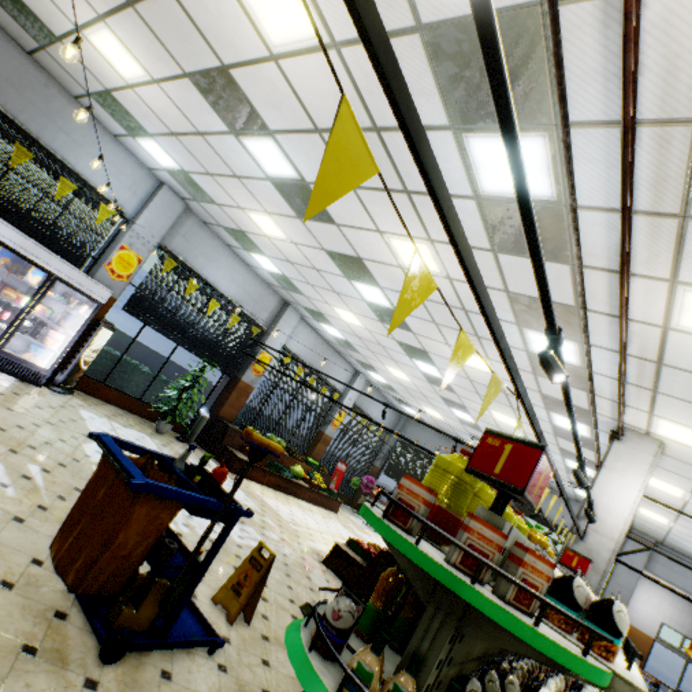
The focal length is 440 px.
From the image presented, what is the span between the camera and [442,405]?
14676 mm

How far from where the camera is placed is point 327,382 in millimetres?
16520

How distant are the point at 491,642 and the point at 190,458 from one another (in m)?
9.69

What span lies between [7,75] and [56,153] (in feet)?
4.40

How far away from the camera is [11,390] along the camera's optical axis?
712cm

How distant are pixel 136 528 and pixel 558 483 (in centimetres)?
377

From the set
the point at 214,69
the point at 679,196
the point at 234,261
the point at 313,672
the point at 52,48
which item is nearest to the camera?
the point at 313,672

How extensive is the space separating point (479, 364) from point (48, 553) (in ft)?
25.4

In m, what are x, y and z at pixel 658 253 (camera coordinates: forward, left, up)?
(4.02, -2.78, 0.83)

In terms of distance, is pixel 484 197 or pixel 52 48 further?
pixel 52 48

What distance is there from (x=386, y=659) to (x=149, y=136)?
8.72 m

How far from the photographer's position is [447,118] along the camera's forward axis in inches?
154

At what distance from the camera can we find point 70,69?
7149mm

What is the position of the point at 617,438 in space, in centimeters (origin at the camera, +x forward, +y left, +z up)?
(787, -474, -161)

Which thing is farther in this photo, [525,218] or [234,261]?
[234,261]

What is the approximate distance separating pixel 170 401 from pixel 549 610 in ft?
34.9

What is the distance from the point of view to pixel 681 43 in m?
2.56

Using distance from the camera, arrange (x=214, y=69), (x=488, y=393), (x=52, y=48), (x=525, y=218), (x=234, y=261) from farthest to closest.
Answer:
(x=234, y=261) → (x=52, y=48) → (x=214, y=69) → (x=488, y=393) → (x=525, y=218)

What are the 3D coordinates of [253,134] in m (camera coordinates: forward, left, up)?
(5.89, 1.27, 2.87)

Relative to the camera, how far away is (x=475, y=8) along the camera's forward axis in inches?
49.7

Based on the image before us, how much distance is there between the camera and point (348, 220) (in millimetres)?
6644

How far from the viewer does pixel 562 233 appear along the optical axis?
14.5ft

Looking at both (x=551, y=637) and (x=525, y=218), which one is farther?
(x=525, y=218)
